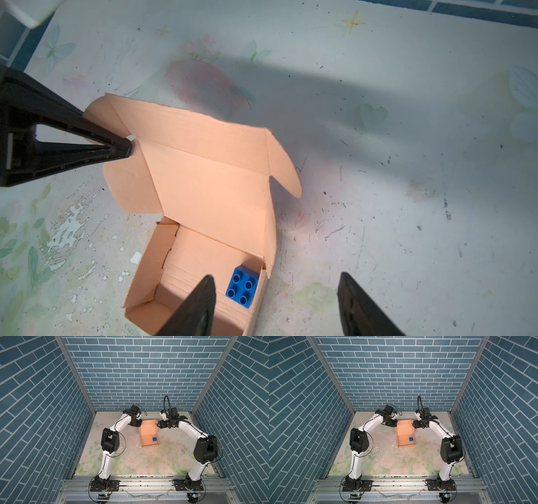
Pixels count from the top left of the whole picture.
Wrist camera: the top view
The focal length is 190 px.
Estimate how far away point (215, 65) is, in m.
0.315
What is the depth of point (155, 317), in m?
0.243
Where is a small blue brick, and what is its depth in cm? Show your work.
Position in the image: (242, 286)
Opposite edges: (230, 281), (255, 291)
Size in the image = sqrt((255 - 230)**2 + (291 - 281)**2) = 27 px
Physical size ~ 3.2 cm
Depth = focal length * physical size / size in the image = 190 * 3.2 / 27 = 22.5 cm
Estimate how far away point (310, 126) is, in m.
0.263
